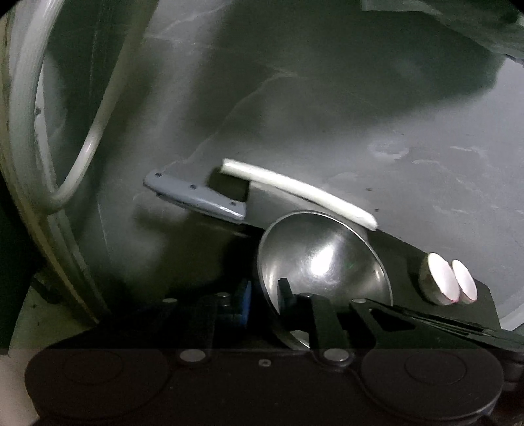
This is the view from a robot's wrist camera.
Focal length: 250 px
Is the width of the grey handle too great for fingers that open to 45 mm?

no

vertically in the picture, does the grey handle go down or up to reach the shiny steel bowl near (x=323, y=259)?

down

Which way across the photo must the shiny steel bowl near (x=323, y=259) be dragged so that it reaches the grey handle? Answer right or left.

left

